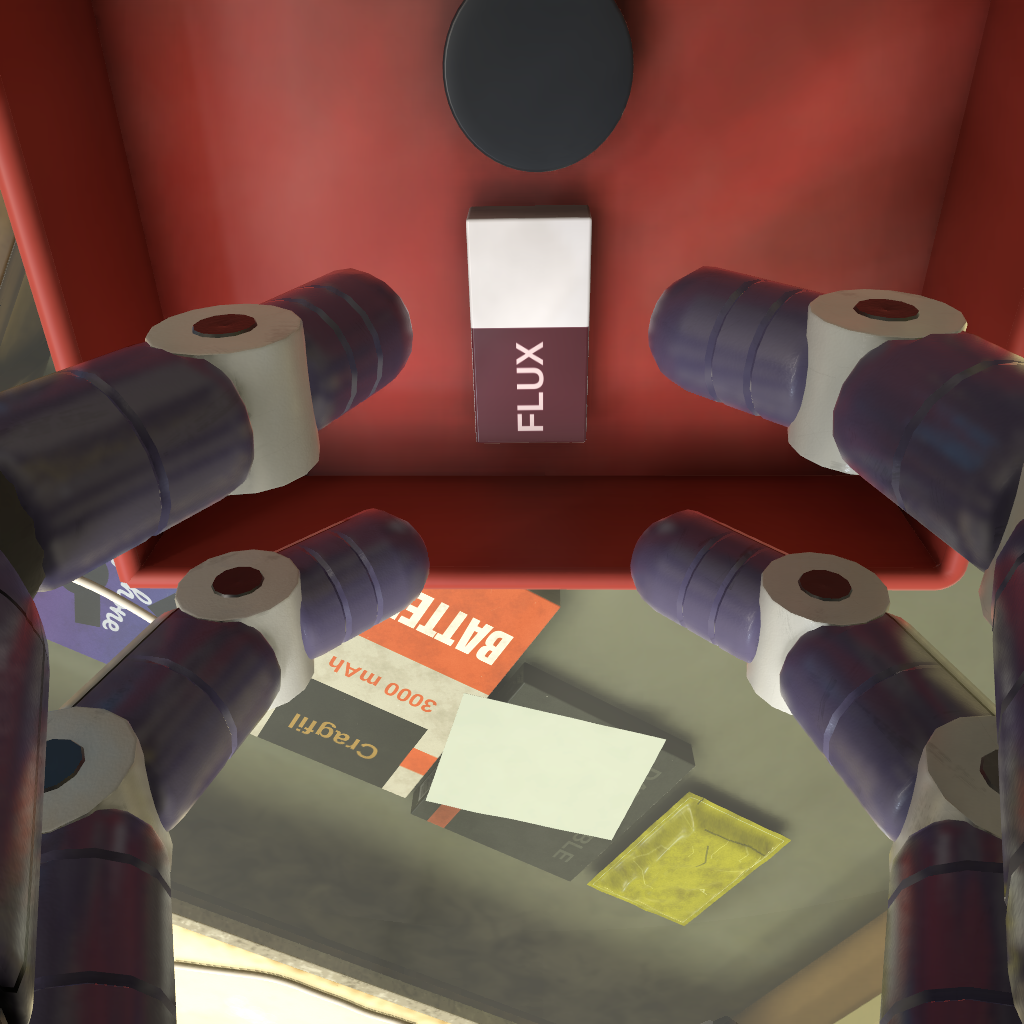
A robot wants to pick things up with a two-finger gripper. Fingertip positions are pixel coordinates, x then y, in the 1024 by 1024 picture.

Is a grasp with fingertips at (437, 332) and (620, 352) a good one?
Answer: Yes

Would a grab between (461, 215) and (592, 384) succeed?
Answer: No

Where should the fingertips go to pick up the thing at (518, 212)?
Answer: [[438, 322], [621, 322]]

